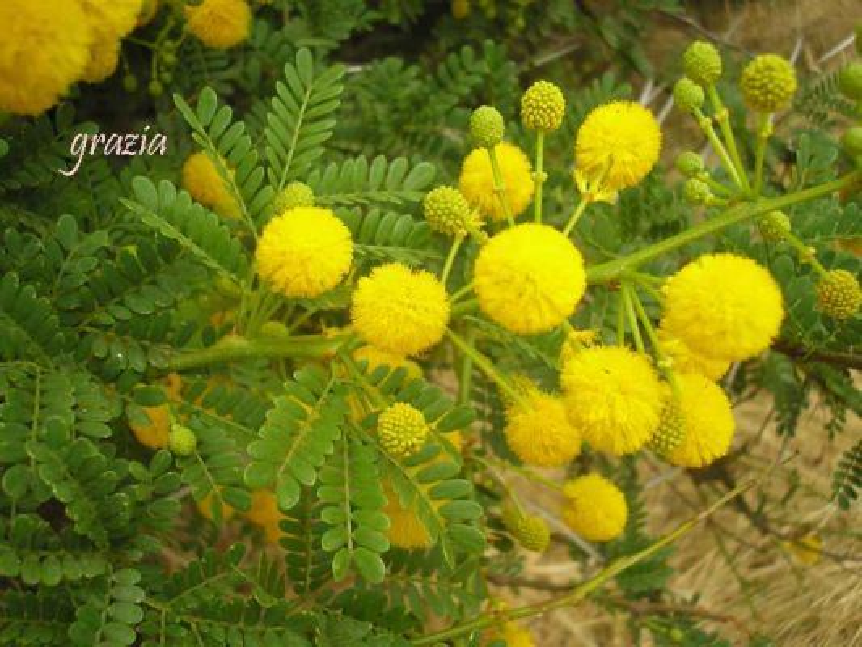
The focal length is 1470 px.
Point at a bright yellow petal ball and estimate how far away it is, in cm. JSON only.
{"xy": [723, 308], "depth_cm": 14.2}
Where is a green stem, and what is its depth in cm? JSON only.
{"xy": [714, 227], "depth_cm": 15.2}
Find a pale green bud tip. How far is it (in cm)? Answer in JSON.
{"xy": [769, 83], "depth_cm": 14.8}
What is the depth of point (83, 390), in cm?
15.8
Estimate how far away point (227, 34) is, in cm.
19.3
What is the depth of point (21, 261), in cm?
16.3
